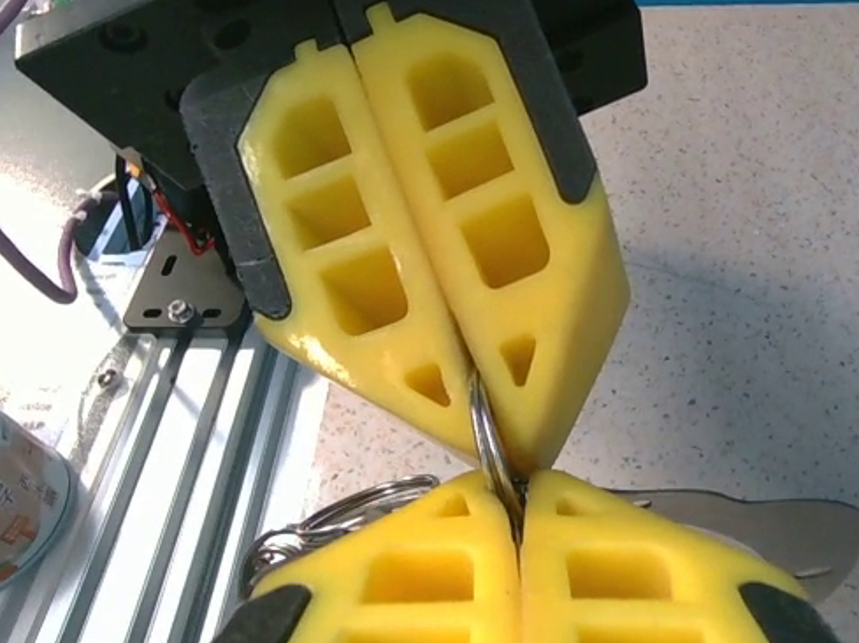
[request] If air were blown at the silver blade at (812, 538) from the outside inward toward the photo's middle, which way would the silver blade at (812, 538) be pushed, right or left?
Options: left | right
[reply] left
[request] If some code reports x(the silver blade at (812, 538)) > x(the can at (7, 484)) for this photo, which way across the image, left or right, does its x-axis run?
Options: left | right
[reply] right
